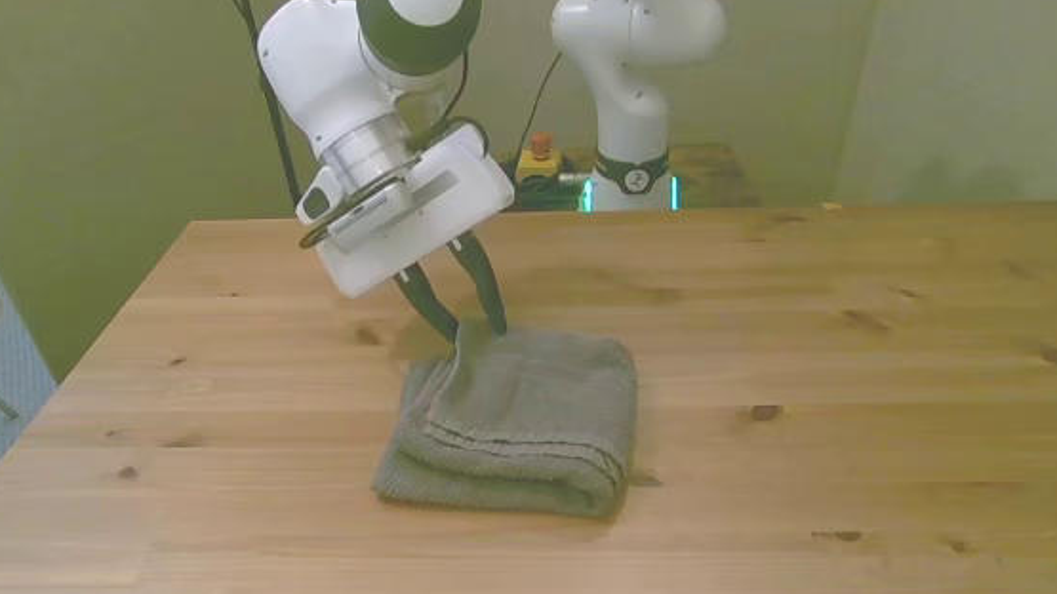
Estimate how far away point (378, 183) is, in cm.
66.7
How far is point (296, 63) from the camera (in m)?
0.641
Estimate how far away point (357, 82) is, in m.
0.656
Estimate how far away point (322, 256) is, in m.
0.714
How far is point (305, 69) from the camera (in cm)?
64.1
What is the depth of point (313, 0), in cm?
65.6
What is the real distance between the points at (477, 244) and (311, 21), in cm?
24.1
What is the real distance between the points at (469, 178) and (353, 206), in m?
0.119
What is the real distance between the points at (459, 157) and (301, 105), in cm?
14.5
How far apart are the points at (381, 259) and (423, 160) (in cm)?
10.6
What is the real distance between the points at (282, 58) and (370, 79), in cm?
7.6
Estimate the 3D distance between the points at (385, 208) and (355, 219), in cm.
3.2
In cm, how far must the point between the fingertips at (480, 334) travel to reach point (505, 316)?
3.2
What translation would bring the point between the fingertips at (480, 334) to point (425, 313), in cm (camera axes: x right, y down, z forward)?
-5.3, -2.0, -0.2
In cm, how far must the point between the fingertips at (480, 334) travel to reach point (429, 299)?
5.9
